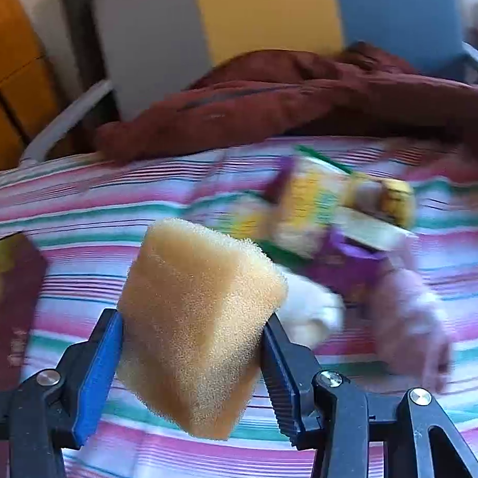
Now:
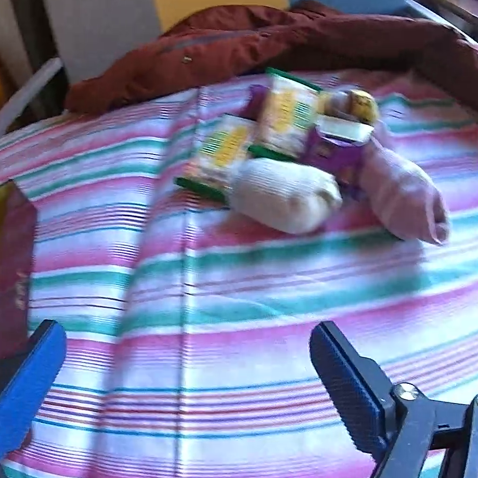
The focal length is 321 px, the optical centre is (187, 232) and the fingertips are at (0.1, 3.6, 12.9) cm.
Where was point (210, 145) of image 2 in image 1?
[223, 227]
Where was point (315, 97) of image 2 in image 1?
[345, 183]
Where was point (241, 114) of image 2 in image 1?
[264, 191]
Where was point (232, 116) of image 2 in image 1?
[252, 194]
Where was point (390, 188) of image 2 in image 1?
[394, 324]
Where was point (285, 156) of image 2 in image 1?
[296, 257]
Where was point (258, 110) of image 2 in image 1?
[277, 195]
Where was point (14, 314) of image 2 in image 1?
[7, 369]
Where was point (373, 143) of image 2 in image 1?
[389, 262]
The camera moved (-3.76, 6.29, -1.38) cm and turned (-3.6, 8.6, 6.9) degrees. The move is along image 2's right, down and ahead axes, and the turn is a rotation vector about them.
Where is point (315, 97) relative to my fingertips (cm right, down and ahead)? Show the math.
Match in image 1: (345, 183)
Lens distortion: too large to triangulate
Estimated depth ≈ 28.6 cm
Right of the camera ≈ 13.0 cm
Down from the camera ≈ -13.7 cm
Offset = (right, down, depth) - fingertips = (13.0, -13.7, 28.6) - (0.1, 3.6, 12.9) = (12.9, -17.3, 15.7) cm
Would closing now pinch that exact spot? no
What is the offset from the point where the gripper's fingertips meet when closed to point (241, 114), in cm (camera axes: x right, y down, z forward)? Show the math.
Match in image 1: (264, 191)
Lens distortion: too large to triangulate
Estimated depth ≈ 32.8 cm
Right of the camera ≈ 5.8 cm
Down from the camera ≈ -12.8 cm
Offset = (right, down, depth) - fingertips = (5.8, -12.8, 32.8) - (0.1, 3.6, 12.9) = (5.7, -16.4, 19.9) cm
Would closing now pinch that exact spot? no
